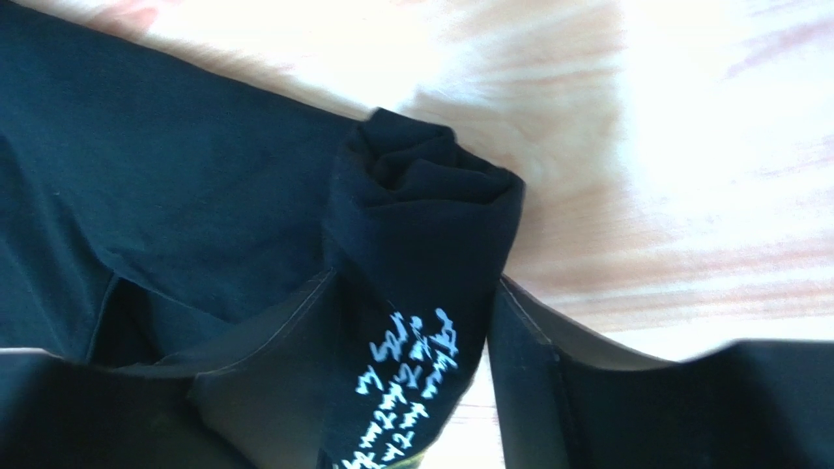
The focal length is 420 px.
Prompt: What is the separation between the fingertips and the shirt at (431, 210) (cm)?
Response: 4 cm.

